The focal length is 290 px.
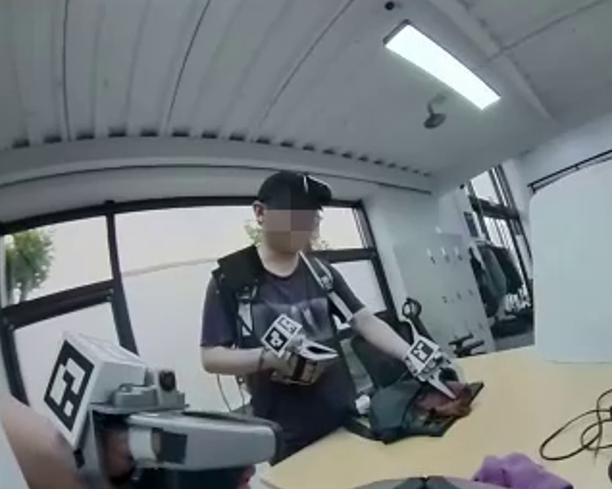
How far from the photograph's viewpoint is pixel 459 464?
335mm

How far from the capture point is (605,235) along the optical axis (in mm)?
151

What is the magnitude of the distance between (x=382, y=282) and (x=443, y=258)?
79.1cm

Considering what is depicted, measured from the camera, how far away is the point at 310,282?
0.928 meters

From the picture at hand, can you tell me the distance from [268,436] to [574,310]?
259 millimetres

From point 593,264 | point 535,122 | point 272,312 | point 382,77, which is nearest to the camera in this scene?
point 593,264

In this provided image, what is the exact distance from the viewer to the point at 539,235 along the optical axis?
219 mm

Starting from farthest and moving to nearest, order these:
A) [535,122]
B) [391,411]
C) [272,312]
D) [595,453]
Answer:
[535,122] → [272,312] → [391,411] → [595,453]

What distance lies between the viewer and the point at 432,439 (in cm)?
46.7

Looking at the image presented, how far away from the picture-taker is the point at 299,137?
2933 millimetres

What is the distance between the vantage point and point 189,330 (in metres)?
2.347

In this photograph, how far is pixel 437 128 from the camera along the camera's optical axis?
9.937 feet

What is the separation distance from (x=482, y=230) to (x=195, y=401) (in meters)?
4.454

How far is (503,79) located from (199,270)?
10.414ft

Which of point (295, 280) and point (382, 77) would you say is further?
point (382, 77)

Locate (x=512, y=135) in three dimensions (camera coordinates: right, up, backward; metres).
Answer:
(2.392, 1.555, -3.085)

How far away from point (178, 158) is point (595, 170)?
267.9 cm

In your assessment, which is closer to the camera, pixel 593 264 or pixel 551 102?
pixel 593 264

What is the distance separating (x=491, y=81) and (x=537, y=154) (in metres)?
3.364

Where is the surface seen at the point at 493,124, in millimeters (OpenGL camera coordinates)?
(1990, 1546, -2941)

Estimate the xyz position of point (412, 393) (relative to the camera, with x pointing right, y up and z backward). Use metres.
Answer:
(0.259, -0.383, -0.647)

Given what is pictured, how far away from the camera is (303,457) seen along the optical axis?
0.670 meters
